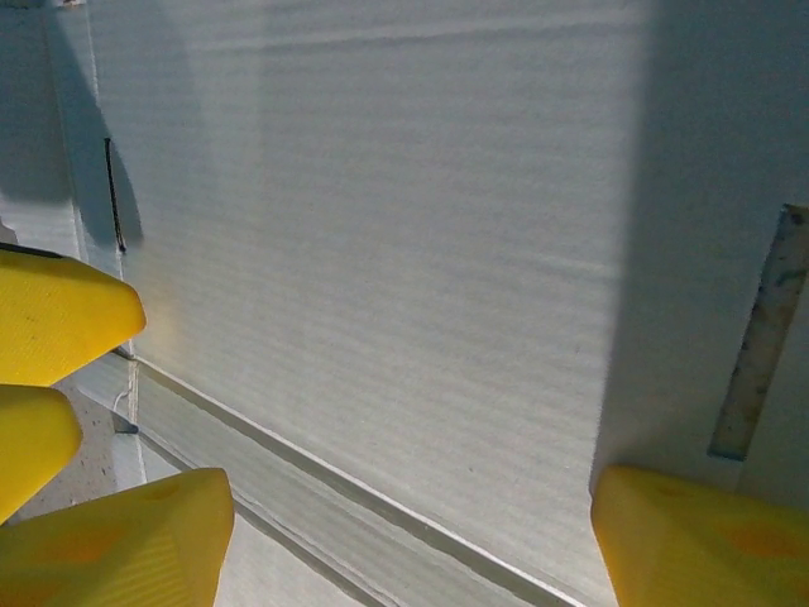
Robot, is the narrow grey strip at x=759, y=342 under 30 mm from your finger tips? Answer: No.
